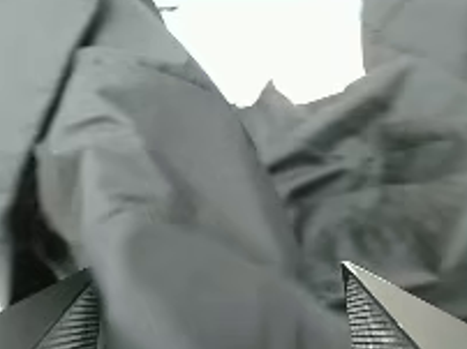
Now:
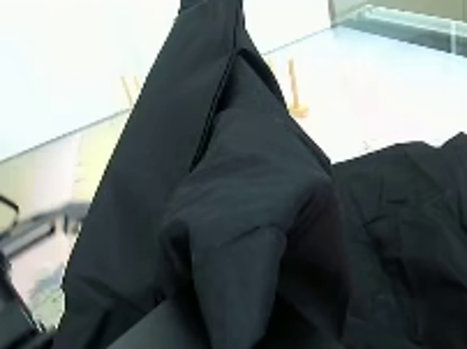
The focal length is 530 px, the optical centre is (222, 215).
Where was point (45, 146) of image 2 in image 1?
out of view
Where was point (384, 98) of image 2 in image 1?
out of view
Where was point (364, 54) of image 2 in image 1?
out of view
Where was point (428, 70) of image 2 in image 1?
out of view
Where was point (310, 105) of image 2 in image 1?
out of view
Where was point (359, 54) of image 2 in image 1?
out of view
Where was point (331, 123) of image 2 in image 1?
out of view
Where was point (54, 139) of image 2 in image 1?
out of view
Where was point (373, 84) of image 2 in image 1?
out of view
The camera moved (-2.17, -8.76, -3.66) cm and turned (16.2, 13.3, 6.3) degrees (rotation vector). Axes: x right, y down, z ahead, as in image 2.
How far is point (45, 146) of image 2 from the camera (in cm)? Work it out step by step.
In image 1: out of view, so can't triangulate
Estimated depth ≈ 107.7 cm
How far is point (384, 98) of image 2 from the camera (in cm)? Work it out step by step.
In image 1: out of view, so can't triangulate
Estimated depth ≈ 92.5 cm
